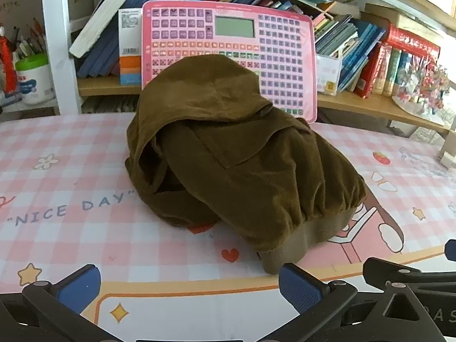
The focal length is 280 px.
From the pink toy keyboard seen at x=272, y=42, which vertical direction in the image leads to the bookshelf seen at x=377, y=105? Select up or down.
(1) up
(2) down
(2)

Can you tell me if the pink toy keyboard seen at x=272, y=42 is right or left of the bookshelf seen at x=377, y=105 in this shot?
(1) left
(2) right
(1)

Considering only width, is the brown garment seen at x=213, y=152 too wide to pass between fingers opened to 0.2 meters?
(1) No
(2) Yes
(1)

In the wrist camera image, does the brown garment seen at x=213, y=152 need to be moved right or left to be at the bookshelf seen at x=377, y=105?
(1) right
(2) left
(1)

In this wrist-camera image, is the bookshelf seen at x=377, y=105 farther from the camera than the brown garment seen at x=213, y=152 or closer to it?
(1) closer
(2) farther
(2)

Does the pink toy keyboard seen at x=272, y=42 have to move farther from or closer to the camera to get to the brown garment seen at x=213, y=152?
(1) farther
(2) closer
(2)

